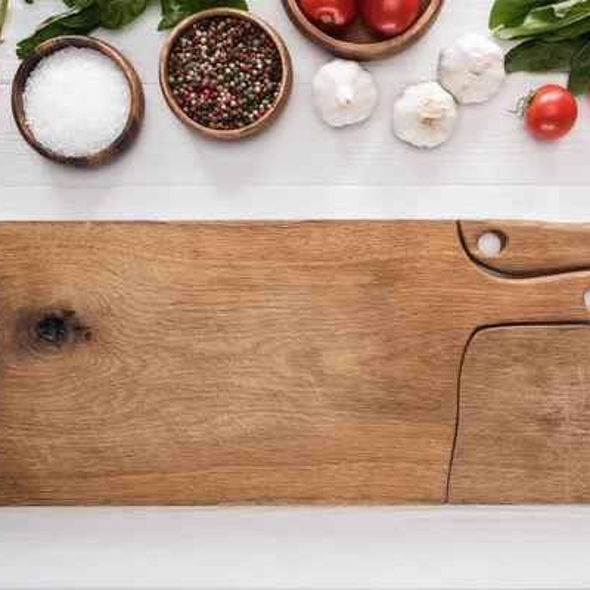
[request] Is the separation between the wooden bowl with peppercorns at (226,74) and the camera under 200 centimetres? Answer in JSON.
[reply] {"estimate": true}
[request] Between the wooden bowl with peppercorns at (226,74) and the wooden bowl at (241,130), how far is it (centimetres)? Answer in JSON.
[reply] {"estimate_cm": 4.2}
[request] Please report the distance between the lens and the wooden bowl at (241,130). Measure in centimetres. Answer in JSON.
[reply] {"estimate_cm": 80.3}
